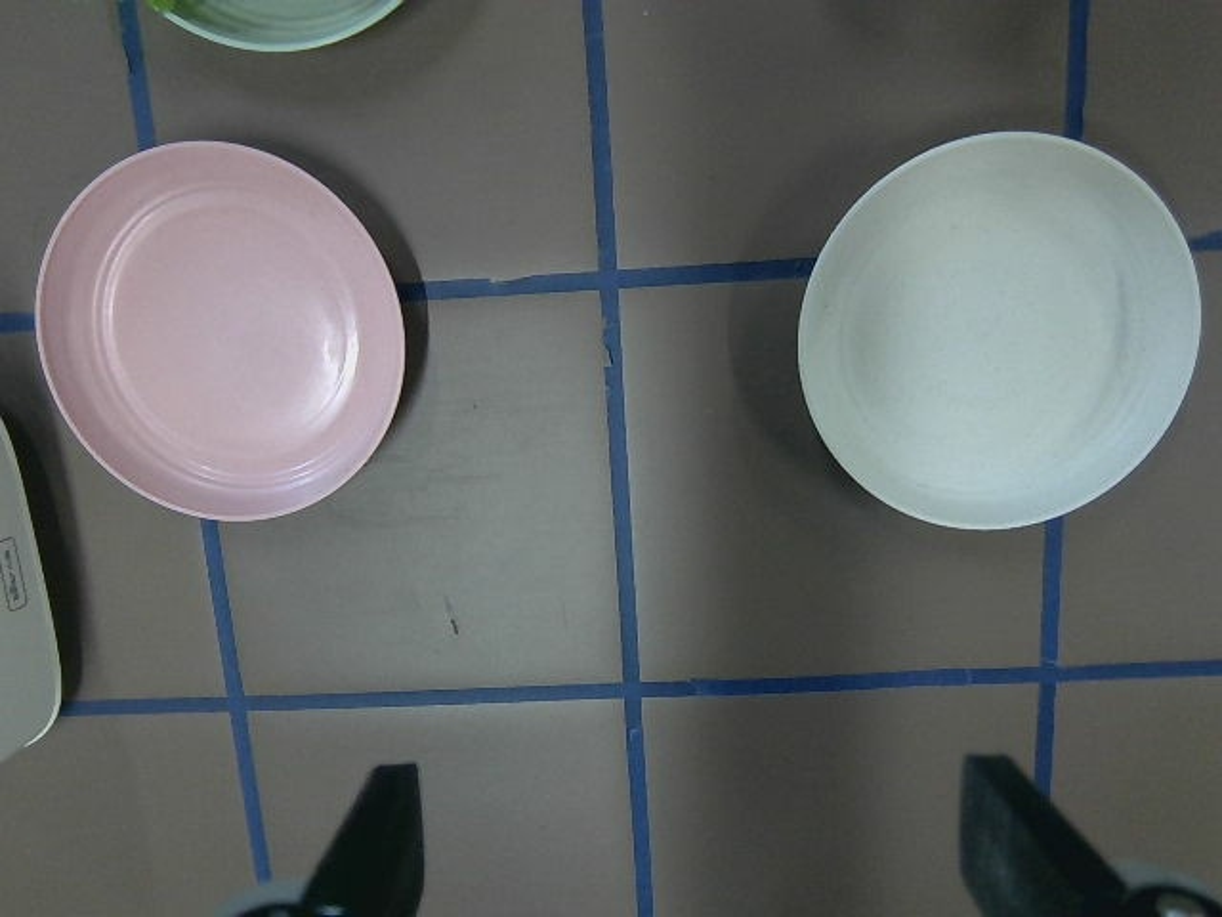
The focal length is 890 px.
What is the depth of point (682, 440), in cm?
48.9
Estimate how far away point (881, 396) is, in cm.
46.9
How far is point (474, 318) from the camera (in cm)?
48.1
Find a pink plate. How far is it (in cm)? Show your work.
Pixel: (218, 310)
Edges: (81, 193), (357, 469)
Apparent size = √((357 − 81)² + (469 − 193)²) = 390 px
True size ≈ 19.8 cm
Distance from the camera = focal length × true size / apparent size = 890 × 19.8 / 390 = 45.2 cm
